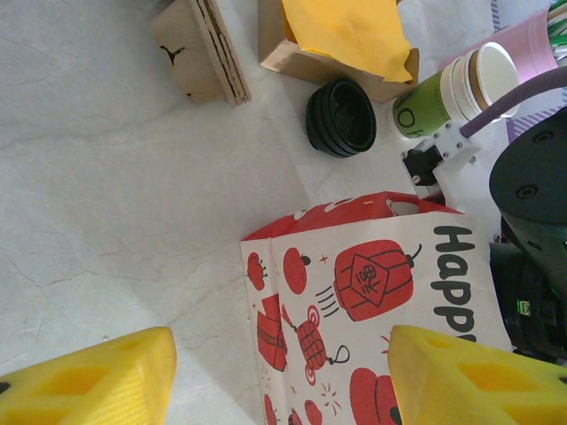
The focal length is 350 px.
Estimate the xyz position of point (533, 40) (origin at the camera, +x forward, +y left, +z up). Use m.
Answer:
(0.456, -0.338, 0.230)

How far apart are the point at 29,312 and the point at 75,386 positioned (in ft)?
0.849

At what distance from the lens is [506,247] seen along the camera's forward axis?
184 millimetres

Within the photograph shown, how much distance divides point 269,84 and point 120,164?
193 millimetres

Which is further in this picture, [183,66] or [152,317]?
[152,317]

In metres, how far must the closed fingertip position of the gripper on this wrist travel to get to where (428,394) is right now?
0.037

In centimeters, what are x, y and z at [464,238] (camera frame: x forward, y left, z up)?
(17.4, -9.4, -1.3)

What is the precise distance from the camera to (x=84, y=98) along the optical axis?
30.6 cm

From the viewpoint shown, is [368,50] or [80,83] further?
[368,50]

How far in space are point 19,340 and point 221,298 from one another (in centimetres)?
16.7

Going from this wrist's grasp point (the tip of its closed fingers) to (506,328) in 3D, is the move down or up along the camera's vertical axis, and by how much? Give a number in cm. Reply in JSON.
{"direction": "down", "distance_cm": 2.1}

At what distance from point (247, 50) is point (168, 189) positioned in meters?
0.188

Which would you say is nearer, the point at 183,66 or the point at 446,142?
the point at 446,142

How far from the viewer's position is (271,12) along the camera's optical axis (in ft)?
1.247

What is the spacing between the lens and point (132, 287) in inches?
12.28

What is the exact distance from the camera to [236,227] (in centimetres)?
36.9

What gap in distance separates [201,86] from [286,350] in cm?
23.6

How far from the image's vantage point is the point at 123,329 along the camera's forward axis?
305 mm

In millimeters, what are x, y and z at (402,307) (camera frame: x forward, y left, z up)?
(188, -67, -51)

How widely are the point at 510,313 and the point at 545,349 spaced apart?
0.020 meters

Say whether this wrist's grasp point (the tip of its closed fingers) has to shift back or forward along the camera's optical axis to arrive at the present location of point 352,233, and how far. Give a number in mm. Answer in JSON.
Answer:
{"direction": "forward", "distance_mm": 120}

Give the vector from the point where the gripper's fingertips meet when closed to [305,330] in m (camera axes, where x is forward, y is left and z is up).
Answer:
(0.169, -0.019, -0.053)

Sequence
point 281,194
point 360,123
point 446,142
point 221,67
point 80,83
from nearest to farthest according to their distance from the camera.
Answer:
point 446,142 → point 221,67 → point 80,83 → point 281,194 → point 360,123

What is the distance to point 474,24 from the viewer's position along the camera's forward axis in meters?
0.655

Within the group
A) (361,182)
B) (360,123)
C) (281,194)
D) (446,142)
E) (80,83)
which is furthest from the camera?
(361,182)

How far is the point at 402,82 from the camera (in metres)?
0.459

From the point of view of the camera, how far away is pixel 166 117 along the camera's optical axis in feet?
1.119
